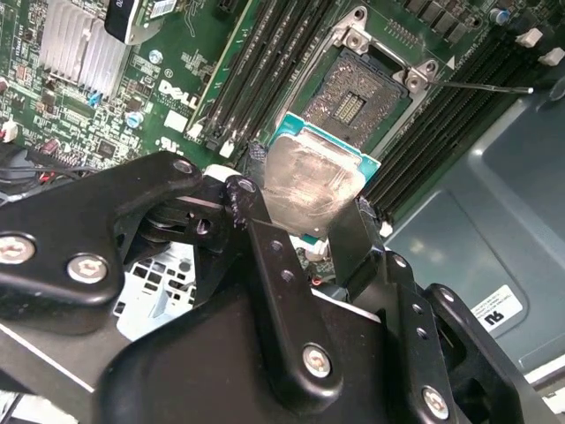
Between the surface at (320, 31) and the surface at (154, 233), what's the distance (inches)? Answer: ~6.5 inches
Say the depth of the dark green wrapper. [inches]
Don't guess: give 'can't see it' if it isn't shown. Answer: can't see it
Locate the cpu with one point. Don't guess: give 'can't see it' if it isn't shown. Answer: (308, 181)
